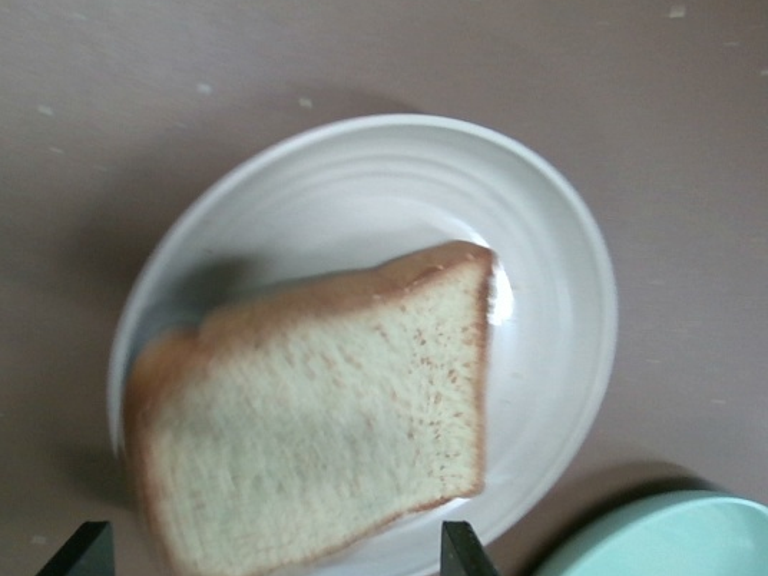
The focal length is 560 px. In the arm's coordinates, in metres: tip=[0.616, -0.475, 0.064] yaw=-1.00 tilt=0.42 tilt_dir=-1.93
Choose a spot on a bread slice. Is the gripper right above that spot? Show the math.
Bread slice: at (295, 423)
Going straight down, the gripper lands at: (261, 469)
Error right in the picture: about 0.013 m
Error up in the picture: about 0.014 m
Picture right, in the arm's axes = (cos(yaw), sin(yaw)) = (cos(-1.00), sin(-1.00)) = (0.540, -0.841)
Picture up, in the arm's axes = (-sin(yaw), cos(yaw)) = (0.841, 0.540)
Move = error right * picture right + error up * picture up = 0.013 * (0.540, -0.841) + 0.014 * (0.841, 0.540) = (0.019, -0.003) m
New position = tip + move = (0.616, -0.475) + (0.019, -0.003) = (0.635, -0.478) m
Length of the move = sqrt(0.019^2 + (-0.003)^2) = 0.019 m
Lined up (within 0.02 m)? 0.019 < 0.02, so yes
